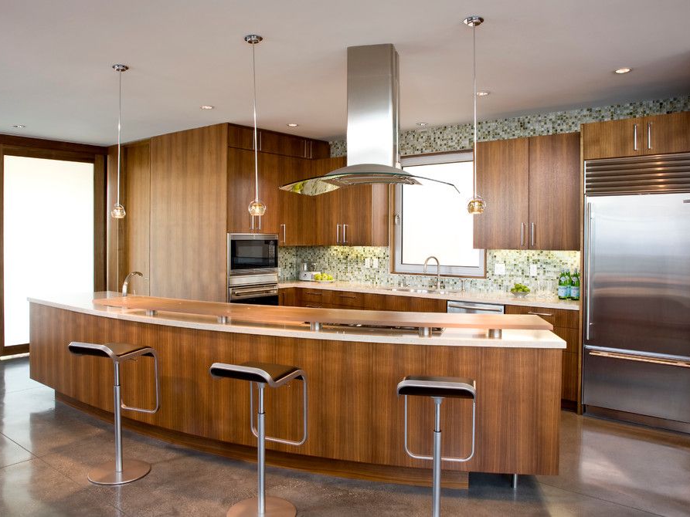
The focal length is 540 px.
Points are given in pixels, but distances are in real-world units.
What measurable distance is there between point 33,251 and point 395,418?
5902 millimetres

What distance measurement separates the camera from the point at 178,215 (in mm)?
6410

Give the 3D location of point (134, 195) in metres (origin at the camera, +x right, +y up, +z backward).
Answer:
(-2.83, 0.85, -7.23)

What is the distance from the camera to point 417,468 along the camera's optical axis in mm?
3260

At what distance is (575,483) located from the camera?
3307mm

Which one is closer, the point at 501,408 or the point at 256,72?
the point at 501,408

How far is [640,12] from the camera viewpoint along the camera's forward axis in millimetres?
3025

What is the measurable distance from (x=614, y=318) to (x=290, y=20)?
137 inches

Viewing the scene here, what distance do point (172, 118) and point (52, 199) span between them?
2.63 metres

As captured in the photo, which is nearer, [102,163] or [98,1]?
[98,1]

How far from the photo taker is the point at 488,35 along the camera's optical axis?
11.1 ft

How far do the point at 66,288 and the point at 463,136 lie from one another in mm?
5613

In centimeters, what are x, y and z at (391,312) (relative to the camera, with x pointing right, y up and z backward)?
(32, -37, -364)

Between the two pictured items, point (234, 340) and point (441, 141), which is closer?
point (234, 340)

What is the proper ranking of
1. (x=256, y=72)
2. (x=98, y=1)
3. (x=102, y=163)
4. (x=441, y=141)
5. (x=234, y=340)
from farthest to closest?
(x=102, y=163) → (x=441, y=141) → (x=256, y=72) → (x=234, y=340) → (x=98, y=1)

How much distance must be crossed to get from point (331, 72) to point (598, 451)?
3448 millimetres

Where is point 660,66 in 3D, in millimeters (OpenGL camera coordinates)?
(2326, 1417, -3941)

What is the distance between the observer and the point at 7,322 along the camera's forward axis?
6.77 metres

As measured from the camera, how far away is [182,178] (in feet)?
20.8

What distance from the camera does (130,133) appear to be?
6510mm

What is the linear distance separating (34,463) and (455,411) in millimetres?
2816

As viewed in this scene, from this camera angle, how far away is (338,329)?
3.36 meters

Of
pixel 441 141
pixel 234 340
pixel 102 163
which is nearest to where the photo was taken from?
pixel 234 340
